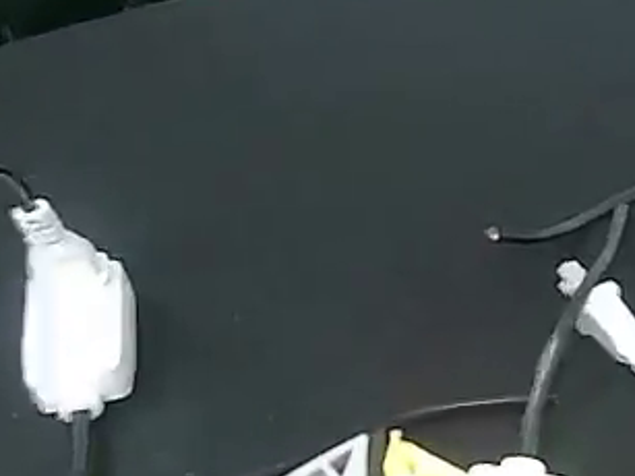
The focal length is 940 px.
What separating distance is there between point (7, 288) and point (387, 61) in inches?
7.43

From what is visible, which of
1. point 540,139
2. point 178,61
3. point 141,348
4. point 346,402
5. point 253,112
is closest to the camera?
point 346,402

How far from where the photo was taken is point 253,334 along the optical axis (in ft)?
1.06

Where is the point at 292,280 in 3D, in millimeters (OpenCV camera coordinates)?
(-9, 15, 339)

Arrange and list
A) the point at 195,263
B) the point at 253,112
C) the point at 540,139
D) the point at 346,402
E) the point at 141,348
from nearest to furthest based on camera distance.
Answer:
the point at 346,402 < the point at 141,348 < the point at 195,263 < the point at 540,139 < the point at 253,112

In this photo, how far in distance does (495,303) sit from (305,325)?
0.217 ft

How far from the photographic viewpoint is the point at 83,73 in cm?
44.3

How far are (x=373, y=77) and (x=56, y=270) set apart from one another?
0.17m

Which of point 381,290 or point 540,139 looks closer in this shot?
point 381,290

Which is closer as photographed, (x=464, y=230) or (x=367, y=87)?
(x=464, y=230)

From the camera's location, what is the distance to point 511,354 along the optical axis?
304 millimetres

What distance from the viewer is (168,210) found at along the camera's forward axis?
37.2cm

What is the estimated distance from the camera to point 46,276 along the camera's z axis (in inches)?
12.34

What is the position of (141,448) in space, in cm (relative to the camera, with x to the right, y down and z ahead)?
(-5.4, 6.5, 29.6)

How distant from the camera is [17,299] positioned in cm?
34.8

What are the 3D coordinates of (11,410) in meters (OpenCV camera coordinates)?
(-0.097, 0.056, 0.312)

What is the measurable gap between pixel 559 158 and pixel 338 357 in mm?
129

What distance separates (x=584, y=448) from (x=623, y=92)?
0.596ft

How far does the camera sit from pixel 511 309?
318 mm

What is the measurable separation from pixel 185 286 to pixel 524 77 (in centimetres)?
17.6

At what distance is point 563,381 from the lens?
0.961 ft

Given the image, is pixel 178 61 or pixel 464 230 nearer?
pixel 464 230

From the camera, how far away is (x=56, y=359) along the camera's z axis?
303 millimetres
